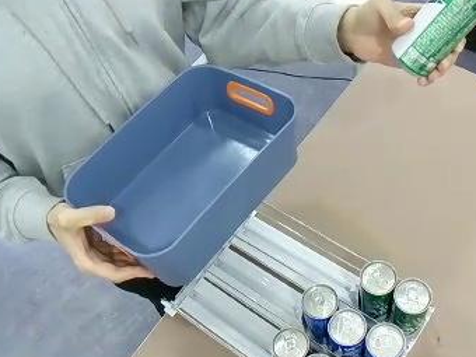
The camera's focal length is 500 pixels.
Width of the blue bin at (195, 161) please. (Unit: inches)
11.3 in
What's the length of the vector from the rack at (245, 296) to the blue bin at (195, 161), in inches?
9.8 in
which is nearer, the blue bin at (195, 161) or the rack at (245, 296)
the blue bin
